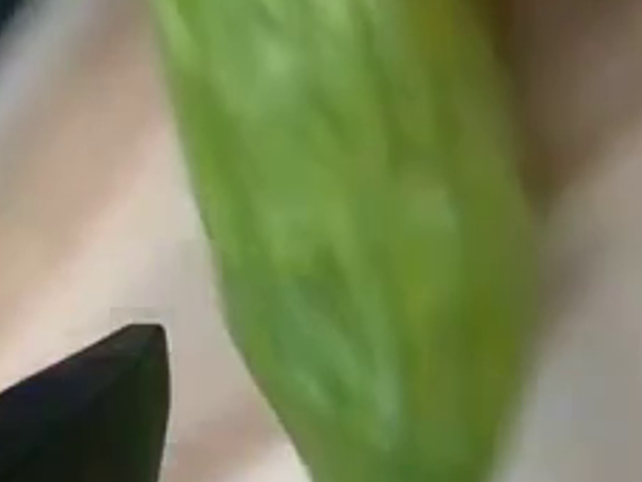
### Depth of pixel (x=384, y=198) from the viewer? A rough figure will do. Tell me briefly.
From the viewpoint of this photo, pixel (x=384, y=198) is 4 inches away.

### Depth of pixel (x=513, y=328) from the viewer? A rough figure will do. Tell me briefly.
From the viewpoint of this photo, pixel (x=513, y=328) is 5 inches away.

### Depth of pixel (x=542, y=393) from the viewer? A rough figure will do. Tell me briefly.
From the viewpoint of this photo, pixel (x=542, y=393) is 6 inches away.

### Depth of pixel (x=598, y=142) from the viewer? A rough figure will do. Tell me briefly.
From the viewpoint of this photo, pixel (x=598, y=142) is 6 inches away.

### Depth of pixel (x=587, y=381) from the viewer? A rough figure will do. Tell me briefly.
From the viewpoint of this photo, pixel (x=587, y=381) is 6 inches away.

